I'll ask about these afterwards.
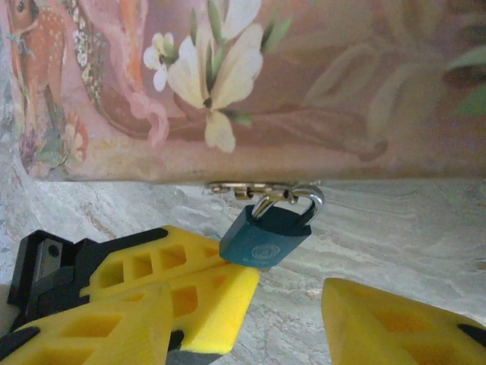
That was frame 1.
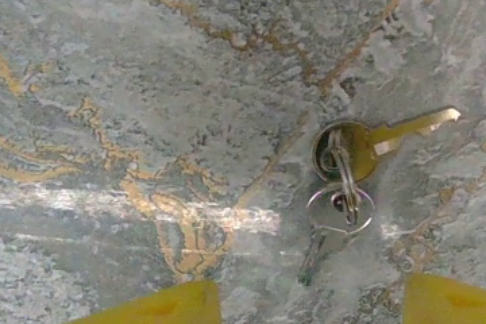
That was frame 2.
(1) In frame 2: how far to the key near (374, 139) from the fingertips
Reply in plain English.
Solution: The key near (374, 139) lies roughly 34 mm from the fingertips.
